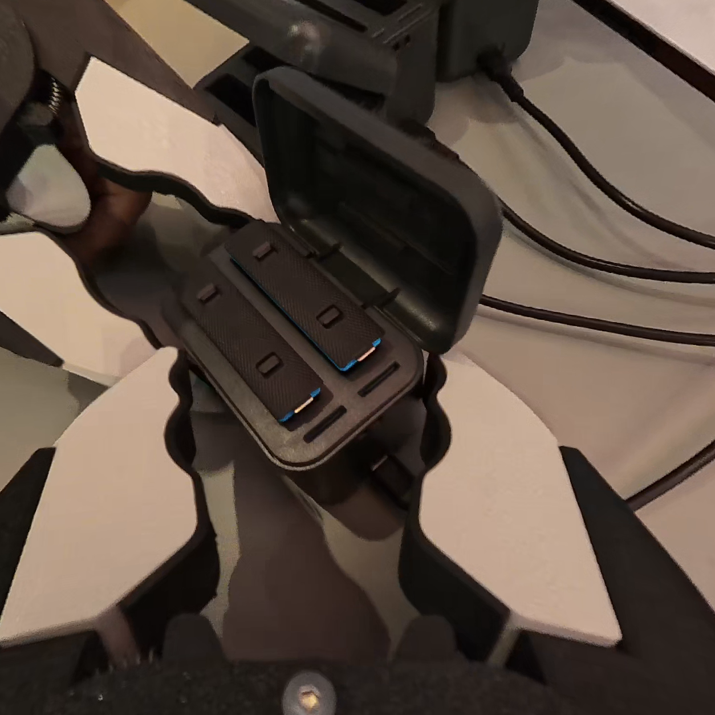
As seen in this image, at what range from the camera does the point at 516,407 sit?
10.3cm

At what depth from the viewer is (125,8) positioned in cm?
32.3

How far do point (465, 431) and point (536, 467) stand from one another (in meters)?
0.014

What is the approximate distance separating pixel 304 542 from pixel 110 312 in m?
0.096

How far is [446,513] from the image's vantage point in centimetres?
7.7

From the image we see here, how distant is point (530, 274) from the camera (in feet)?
0.603

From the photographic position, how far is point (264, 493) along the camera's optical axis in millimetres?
155

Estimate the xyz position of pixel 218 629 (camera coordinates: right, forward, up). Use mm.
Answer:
(-44, 136, -86)

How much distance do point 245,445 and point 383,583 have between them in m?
0.066

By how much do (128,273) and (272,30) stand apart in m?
0.124

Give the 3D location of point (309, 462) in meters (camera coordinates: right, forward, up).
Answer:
(-0.012, 0.106, -0.025)

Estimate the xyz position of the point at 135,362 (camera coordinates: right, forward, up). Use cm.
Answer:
(-7.2, 14.0, -0.2)

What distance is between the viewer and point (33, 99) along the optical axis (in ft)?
0.434

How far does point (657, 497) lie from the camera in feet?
0.455

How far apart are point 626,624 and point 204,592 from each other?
2.41 inches

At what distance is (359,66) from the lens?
0.469ft

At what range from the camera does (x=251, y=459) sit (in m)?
0.161
